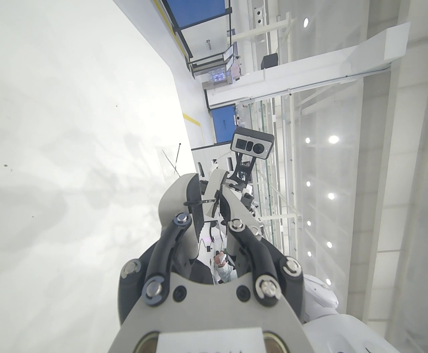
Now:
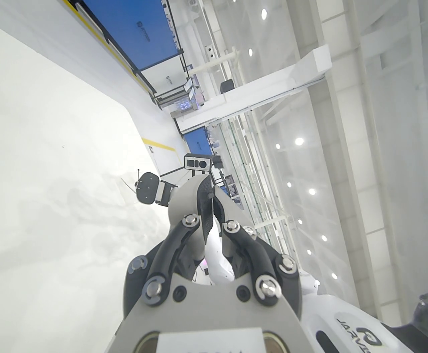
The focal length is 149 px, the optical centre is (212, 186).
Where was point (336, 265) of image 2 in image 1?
[334, 272]
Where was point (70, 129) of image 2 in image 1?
[122, 86]
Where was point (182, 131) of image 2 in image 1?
[210, 106]
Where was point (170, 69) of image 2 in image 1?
[213, 32]
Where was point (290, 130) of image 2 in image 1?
[328, 125]
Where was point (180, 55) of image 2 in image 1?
[227, 16]
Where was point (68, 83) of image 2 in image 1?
[123, 29]
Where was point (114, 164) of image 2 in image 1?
[157, 133]
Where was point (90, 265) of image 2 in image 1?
[132, 239]
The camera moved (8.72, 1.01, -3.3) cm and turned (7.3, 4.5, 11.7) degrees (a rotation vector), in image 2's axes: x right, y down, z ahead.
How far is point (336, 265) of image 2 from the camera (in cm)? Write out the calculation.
Same point in image 1: (334, 272)
Lens distortion: small
Without the rotation = (334, 272) rotated by (-7.3, -4.5, -11.7) degrees = (340, 266)
Parallax in x = 340 - 336 = 4 px, too small to triangulate
Estimated depth ~ 398.8 cm
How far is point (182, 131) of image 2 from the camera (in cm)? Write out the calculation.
Same point in image 1: (210, 106)
Lens distortion: small
Without the rotation = (210, 106) rotated by (-7.3, -4.5, -11.7) degrees = (185, 131)
Parallax in x = 185 - 182 = 3 px, too small to triangulate
Estimated depth ~ 415.2 cm
